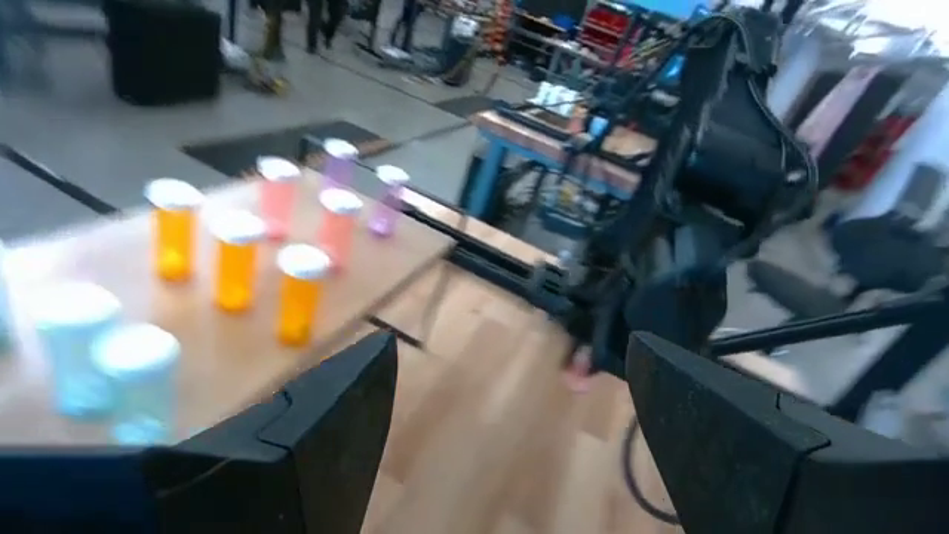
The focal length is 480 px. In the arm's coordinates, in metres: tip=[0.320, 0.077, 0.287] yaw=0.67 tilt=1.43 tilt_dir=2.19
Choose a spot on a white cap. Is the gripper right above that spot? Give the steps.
White cap: at (172, 195)
Where the gripper would land: below the picture
Error right in the picture ≈ -0.184 m
Error up in the picture ≈ 0.198 m
Picture right, in the arm's axes = (cos(yaw), sin(yaw)) = (cos(0.67), sin(0.67)) = (0.784, 0.621)
Picture up, in the arm's axes = (-sin(yaw), cos(yaw)) = (-0.621, 0.784)
Move = error right × picture right + error up × picture up = -0.184 × (0.784, 0.621) + 0.198 × (-0.621, 0.784) = (-0.267, 0.041) m
New position = tip + move = (0.320, 0.077) + (-0.267, 0.041) = (0.053, 0.118) m
Length of the move = √((-0.267)² + 0.041²) = 0.270 m
Lined up (within 0.02 m)? 0.270 ≥ 0.02, so no
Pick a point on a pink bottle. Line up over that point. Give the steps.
Pink bottle: at (393, 177)
Where the gripper would land: below the picture
Error right in the picture ≈ -0.064 m
Error up in the picture ≈ 0.331 m
Picture right, in the arm's axes = (cos(yaw), sin(yaw)) = (cos(0.67), sin(0.67)) = (0.784, 0.621)
Picture up, in the arm's axes = (-sin(yaw), cos(yaw)) = (-0.621, 0.784)
Move = error right × picture right + error up × picture up = -0.064 × (0.784, 0.621) + 0.331 × (-0.621, 0.784) = (-0.256, 0.220) m
New position = tip + move = (0.320, 0.077) + (-0.256, 0.220) = (0.064, 0.297) m
Length of the move = √((-0.256)² + 0.220²) = 0.338 m
Lined up to begin with (within 0.02 m)? 0.338 ≥ 0.02, so no
